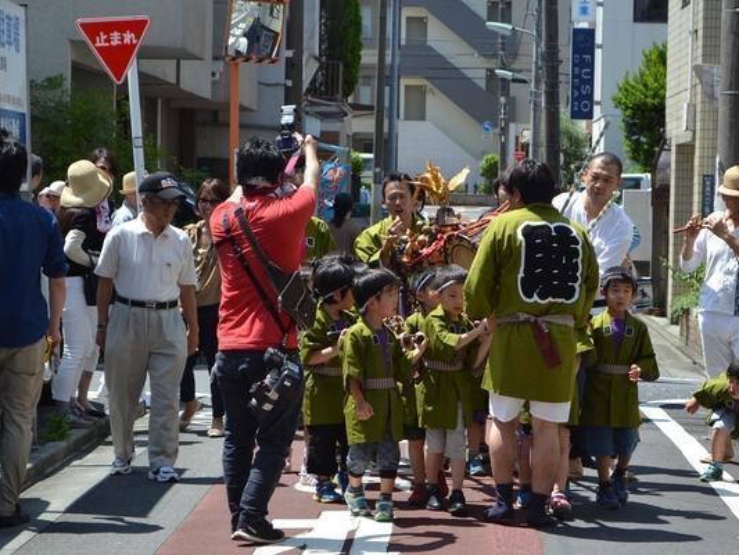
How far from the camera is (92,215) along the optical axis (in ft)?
35.2

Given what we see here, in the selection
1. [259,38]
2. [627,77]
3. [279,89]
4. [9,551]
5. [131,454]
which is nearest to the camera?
[9,551]

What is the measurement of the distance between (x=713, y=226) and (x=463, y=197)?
35252 mm

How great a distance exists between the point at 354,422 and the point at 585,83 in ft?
88.0

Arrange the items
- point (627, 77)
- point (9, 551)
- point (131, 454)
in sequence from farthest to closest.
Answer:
point (627, 77), point (131, 454), point (9, 551)

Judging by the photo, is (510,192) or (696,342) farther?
(696,342)

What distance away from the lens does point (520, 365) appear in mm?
7790

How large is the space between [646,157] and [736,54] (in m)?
31.4

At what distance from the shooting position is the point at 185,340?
940cm

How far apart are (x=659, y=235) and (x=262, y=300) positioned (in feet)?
71.8

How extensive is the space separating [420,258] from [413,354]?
5.34 feet

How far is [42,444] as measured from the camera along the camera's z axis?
9841 mm

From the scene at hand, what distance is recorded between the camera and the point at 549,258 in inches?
305

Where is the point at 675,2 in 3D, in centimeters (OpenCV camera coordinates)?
(583, -524, 2734)

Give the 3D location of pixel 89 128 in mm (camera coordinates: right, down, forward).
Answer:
(-3454, -1838, 17698)

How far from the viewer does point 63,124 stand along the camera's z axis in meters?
17.5

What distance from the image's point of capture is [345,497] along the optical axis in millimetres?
8242

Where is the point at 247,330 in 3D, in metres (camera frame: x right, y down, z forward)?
(-0.61, 0.27, 7.21)

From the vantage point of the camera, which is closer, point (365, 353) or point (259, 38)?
point (365, 353)

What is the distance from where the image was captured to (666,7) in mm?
49109

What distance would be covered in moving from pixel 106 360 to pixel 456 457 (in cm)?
240

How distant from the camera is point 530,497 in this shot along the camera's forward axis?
8.11 meters
